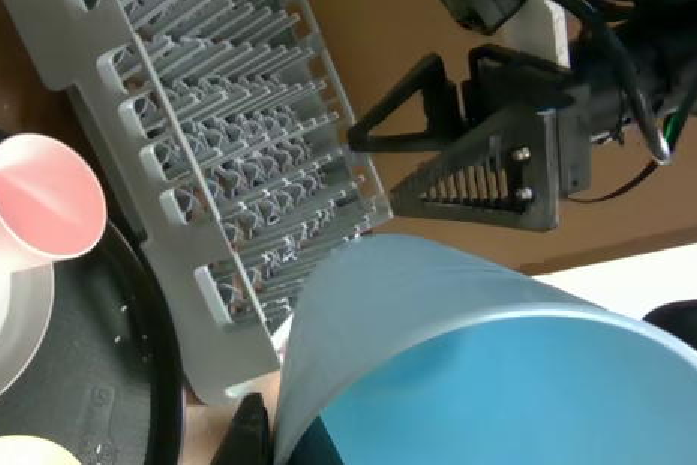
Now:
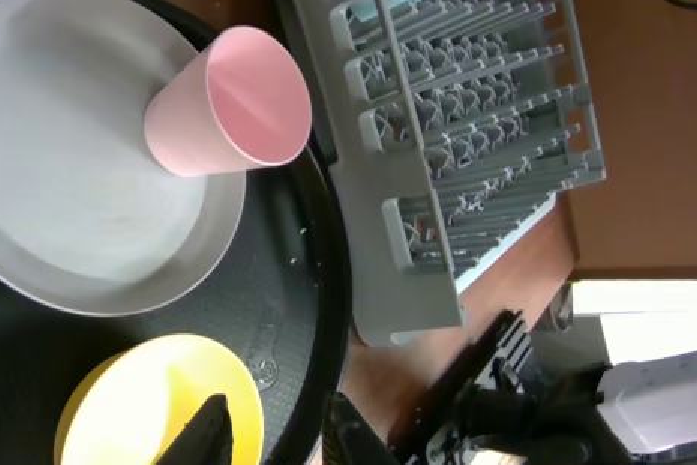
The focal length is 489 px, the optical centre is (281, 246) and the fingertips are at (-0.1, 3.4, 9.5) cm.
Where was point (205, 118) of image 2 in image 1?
out of view
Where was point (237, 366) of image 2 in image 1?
[68, 461]
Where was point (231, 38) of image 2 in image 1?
[12, 147]
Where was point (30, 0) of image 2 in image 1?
out of view
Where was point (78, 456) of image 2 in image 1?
out of view
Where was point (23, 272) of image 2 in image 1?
out of view
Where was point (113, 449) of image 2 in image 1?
out of view
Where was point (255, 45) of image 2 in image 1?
[39, 150]
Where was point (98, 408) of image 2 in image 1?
out of view
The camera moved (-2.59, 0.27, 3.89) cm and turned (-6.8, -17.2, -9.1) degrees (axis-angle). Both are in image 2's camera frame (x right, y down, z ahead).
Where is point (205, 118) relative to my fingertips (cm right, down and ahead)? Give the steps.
Match in image 1: out of view, so can't triangulate
Depth ≈ 24.8 cm
Right of the camera = (x − centre x) × depth / focal length = (205 − 281) × 24.8 / 489 = -3.9 cm
Down from the camera = (y − centre y) × depth / focal length = (118 − 246) × 24.8 / 489 = -6.5 cm
Offset = (right, down, depth) − fingertips = (-3.9, -6.5, 24.8) − (-0.1, 3.4, 9.5) = (-3.8, -9.9, 15.3) cm
Between the fingers? no
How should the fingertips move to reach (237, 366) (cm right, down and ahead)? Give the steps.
Match in image 1: (68, 461)
Lens distortion: small, but the parallax is too slight for a reliable depth
Depth ≈ 28.9 cm
Right of the camera = (x − centre x) × depth / focal length = (237 − 281) × 28.9 / 489 = -2.6 cm
Down from the camera = (y − centre y) × depth / focal length = (366 − 246) × 28.9 / 489 = 7.1 cm
Offset = (right, down, depth) − fingertips = (-2.6, 7.1, 28.9) − (-0.1, 3.4, 9.5) = (-2.5, 3.7, 19.4) cm
Between the fingers? no
